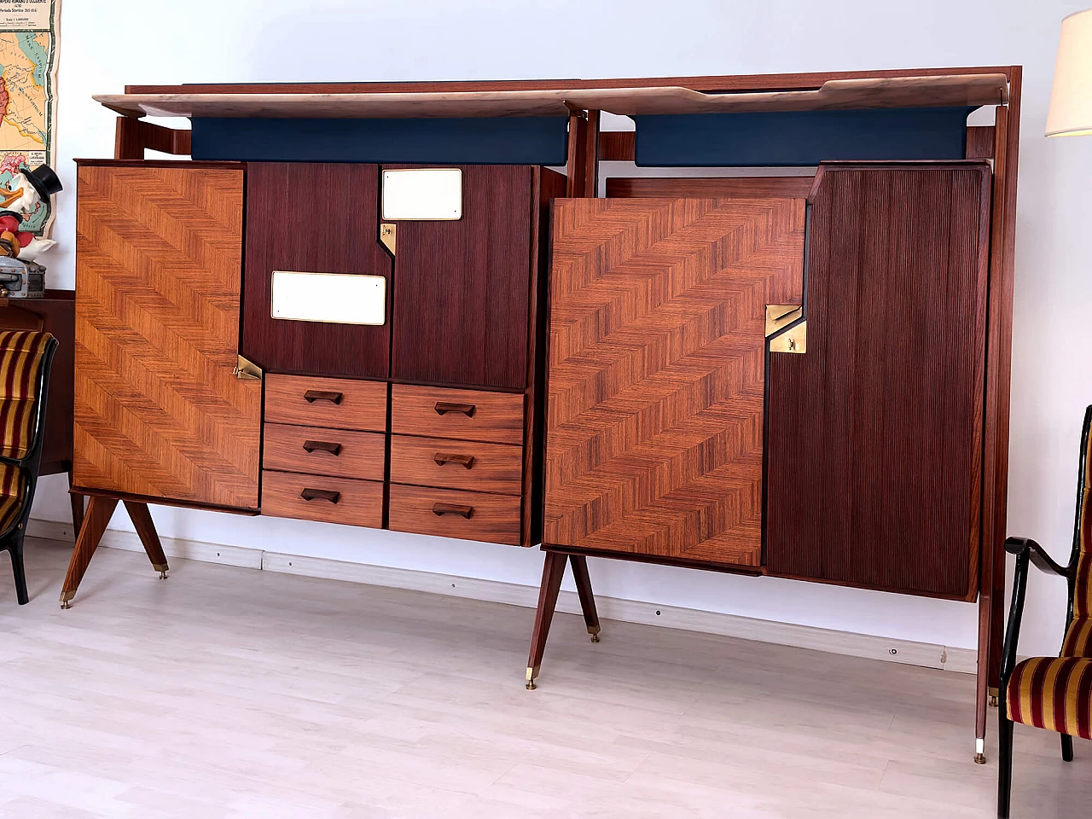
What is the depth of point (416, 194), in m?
2.924
